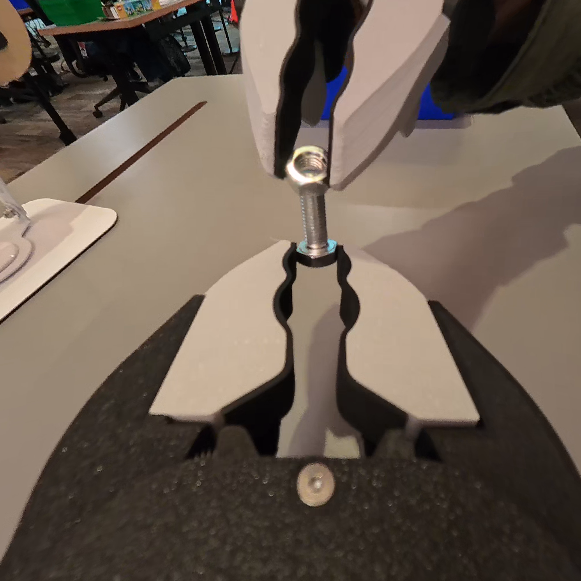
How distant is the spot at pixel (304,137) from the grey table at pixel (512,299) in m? Approx. 0.347m
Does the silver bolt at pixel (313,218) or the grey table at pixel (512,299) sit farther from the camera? The grey table
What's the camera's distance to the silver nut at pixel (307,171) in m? Approx. 0.106m
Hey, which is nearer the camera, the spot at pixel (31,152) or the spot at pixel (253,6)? The spot at pixel (253,6)
